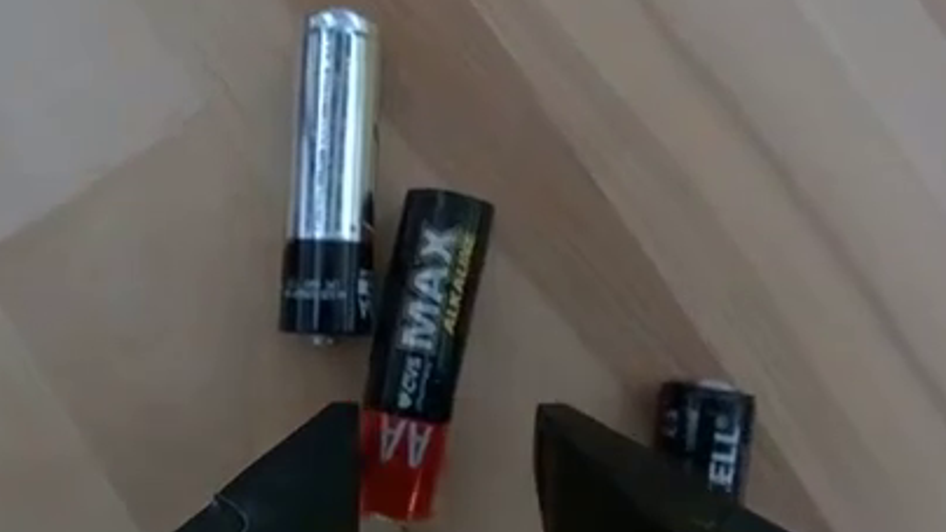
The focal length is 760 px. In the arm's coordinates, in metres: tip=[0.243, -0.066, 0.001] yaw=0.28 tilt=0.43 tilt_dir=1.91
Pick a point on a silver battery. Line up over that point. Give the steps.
Silver battery: at (331, 169)
Where the gripper would land: (447, 426)
Offset right in the image ≈ -0.018 m
Offset up in the image ≈ 0.039 m
Image right, in the arm's axes = (cos(yaw), sin(yaw)) = (cos(0.28), sin(0.28)) = (0.961, 0.276)
Image up, in the arm's axes = (-sin(yaw), cos(yaw)) = (-0.276, 0.961)
Move = offset right × image right + offset up × image up = -0.018 × (0.961, 0.276) + 0.039 × (-0.276, 0.961) = (-0.028, 0.033) m
Goal = tip + move = (0.243, -0.066) + (-0.028, 0.033) = (0.215, -0.033) m
Length of the move = √((-0.028)² + 0.033²) = 0.043 m
Lined up before the move (within 0.02 m)? 0.043 ≥ 0.02, so no
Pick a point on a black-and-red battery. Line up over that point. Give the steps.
Black-and-red battery: at (417, 352)
Where the gripper would land: (447, 426)
Offset right in the image ≈ -0.005 m
Offset up in the image ≈ 0.011 m
Image right, in the arm's axes = (cos(yaw), sin(yaw)) = (cos(0.28), sin(0.28)) = (0.961, 0.276)
Image up, in the arm's axes = (-sin(yaw), cos(yaw)) = (-0.276, 0.961)
Move = offset right × image right + offset up × image up = -0.005 × (0.961, 0.276) + 0.011 × (-0.276, 0.961) = (-0.008, 0.009) m
Goal = tip + move = (0.243, -0.066) + (-0.008, 0.009) = (0.235, -0.057) m
Length of the move = √((-0.008)² + 0.009²) = 0.012 m
Lined up before the move (within 0.02 m)? 0.012 < 0.02, so yes
